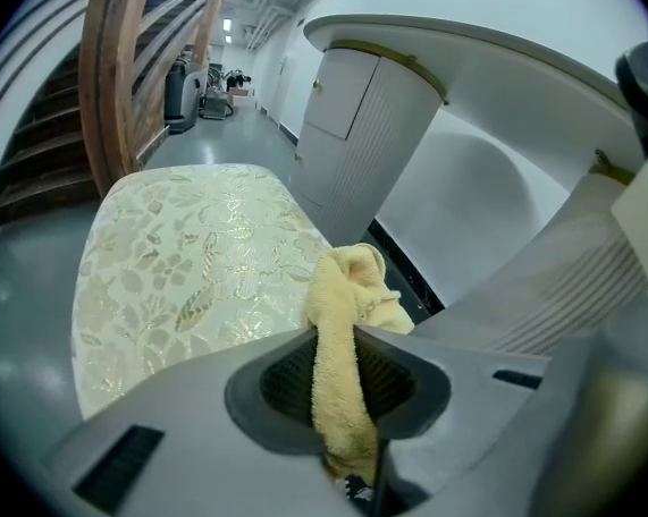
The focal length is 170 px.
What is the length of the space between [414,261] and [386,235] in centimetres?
20.4

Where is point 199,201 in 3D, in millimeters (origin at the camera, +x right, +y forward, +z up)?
(-129, 148, 57)

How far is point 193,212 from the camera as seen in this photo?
0.137 meters

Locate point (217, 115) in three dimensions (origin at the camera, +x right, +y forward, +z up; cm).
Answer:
(-141.0, 157.5, 182.6)

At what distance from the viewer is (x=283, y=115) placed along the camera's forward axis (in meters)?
1.910

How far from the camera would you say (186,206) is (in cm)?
13.8

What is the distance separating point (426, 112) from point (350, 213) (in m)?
0.381

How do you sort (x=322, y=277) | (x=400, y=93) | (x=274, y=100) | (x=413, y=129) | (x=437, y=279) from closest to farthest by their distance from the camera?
1. (x=322, y=277)
2. (x=400, y=93)
3. (x=413, y=129)
4. (x=437, y=279)
5. (x=274, y=100)

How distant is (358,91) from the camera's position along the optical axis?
28.7 cm

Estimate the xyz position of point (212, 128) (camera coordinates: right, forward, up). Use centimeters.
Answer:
(-123.9, 138.3, 139.5)

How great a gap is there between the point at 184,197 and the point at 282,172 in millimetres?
1169

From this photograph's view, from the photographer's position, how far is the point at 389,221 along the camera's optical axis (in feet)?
2.779

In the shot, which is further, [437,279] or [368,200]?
[437,279]

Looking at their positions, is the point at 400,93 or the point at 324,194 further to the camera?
the point at 324,194

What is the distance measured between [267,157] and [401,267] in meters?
1.333

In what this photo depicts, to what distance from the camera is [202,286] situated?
10.3 centimetres

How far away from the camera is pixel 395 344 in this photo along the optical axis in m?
0.081

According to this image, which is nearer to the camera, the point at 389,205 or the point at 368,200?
the point at 368,200

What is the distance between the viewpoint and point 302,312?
117 millimetres

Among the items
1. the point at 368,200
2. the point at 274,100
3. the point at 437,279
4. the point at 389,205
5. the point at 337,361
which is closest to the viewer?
the point at 337,361

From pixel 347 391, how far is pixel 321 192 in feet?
1.645

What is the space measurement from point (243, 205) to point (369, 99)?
1.266 feet

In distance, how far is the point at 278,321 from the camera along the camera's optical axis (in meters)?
0.108
